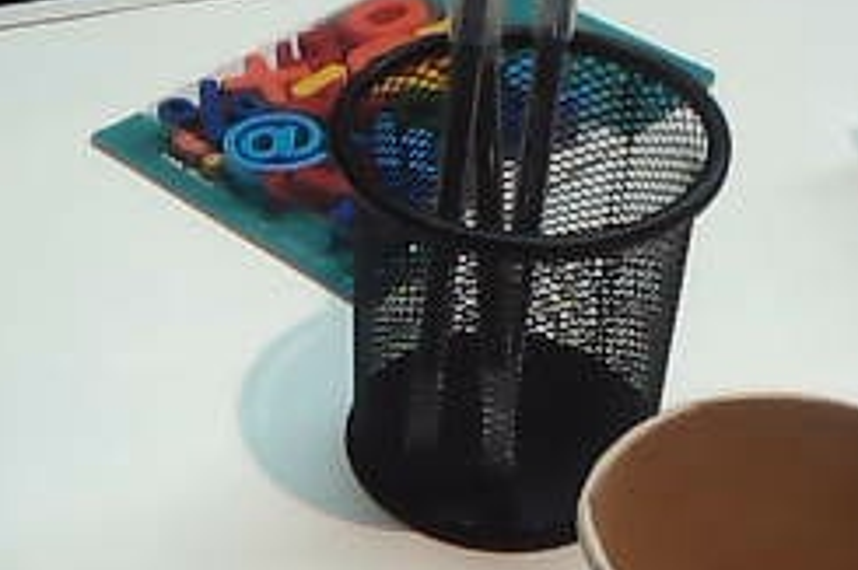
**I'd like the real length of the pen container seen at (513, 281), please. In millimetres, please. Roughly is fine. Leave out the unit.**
126

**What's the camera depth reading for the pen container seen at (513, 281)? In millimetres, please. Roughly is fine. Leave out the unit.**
337

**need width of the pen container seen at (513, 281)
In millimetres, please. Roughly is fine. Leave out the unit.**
74

